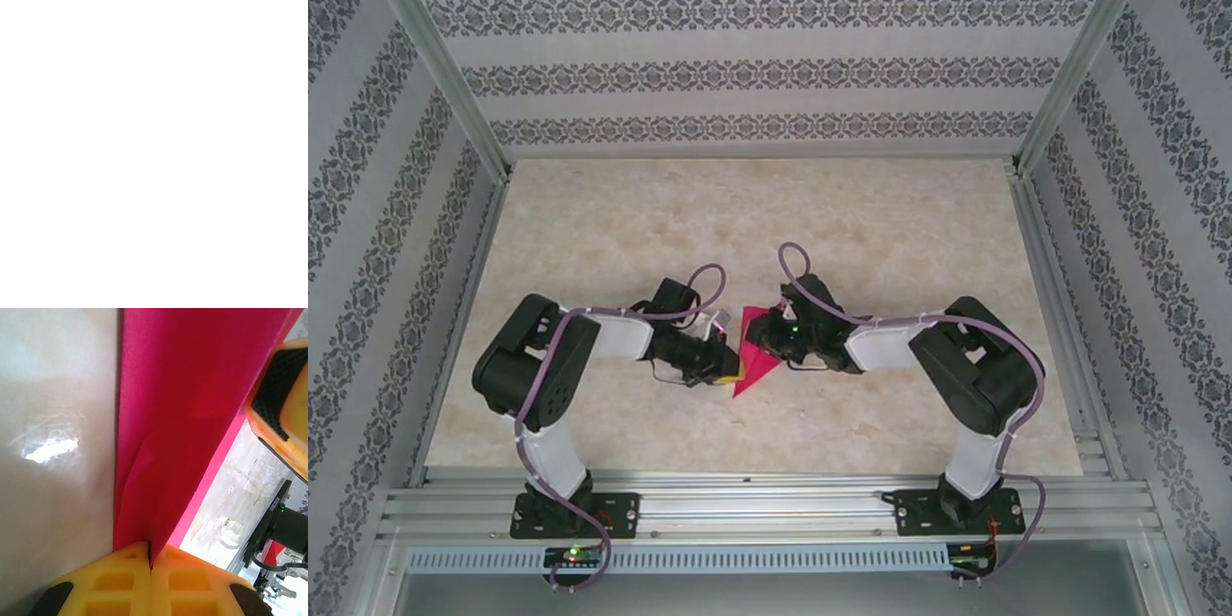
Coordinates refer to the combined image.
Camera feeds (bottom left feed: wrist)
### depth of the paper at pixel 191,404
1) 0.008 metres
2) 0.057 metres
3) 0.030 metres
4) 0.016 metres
2

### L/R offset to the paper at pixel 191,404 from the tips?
right by 0.009 metres

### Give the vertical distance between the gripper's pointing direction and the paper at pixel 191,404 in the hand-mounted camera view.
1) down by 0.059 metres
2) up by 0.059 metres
2

